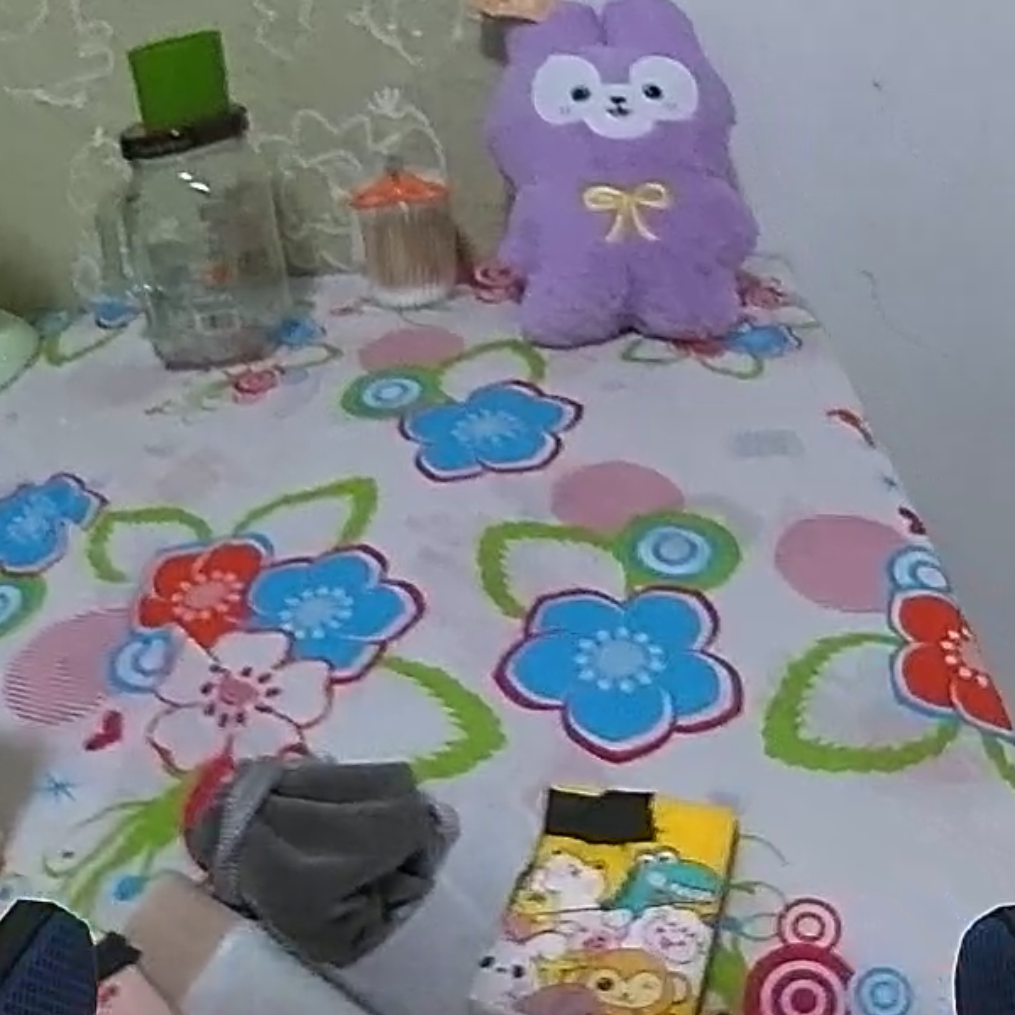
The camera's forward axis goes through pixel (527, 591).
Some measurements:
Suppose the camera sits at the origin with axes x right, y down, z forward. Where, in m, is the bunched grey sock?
(-0.046, 0.055, 0.253)
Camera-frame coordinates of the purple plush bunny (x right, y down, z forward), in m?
(0.050, -0.223, 0.510)
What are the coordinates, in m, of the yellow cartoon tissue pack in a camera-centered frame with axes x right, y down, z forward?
(0.022, 0.073, 0.235)
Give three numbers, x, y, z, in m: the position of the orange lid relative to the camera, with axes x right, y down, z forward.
(-0.068, -0.233, 0.540)
